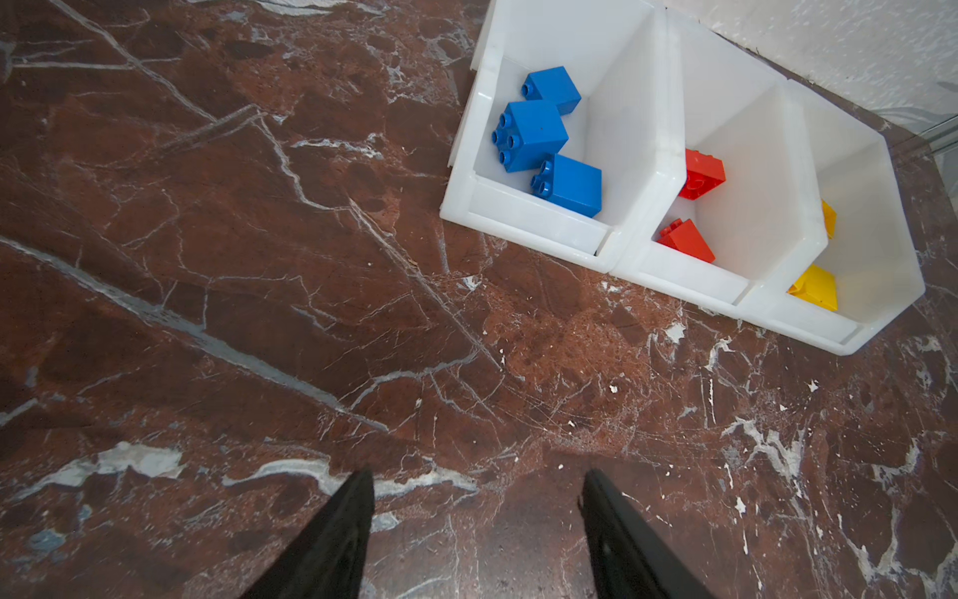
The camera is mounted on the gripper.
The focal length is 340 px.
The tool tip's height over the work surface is 11 cm.
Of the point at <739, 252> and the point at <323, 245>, the point at <323, 245> is lower.
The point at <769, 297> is 5 cm above the work surface.
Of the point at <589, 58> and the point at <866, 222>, the point at <866, 222> is higher.
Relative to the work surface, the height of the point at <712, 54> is 7 cm.
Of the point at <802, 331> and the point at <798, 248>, the point at <802, 331> is lower.
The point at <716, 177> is 3 cm above the work surface.
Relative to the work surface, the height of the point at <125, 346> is 0 cm.
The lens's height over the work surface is 21 cm.
